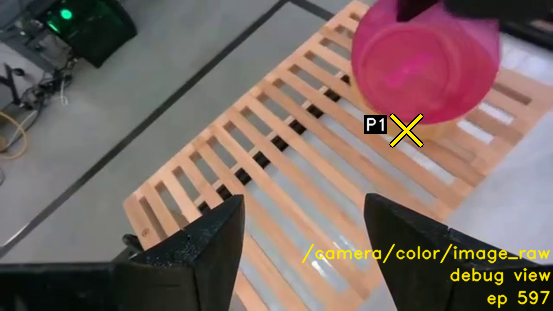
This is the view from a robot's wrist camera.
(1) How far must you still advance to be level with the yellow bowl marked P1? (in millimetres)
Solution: The fingertips would come level with the yellow bowl marked P1 after a forward move of 149 millimeters.
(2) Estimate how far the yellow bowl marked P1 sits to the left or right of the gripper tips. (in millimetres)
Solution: Measured sideways from the fingers, the position of the yellow bowl marked P1 is 105 millimeters to the right.
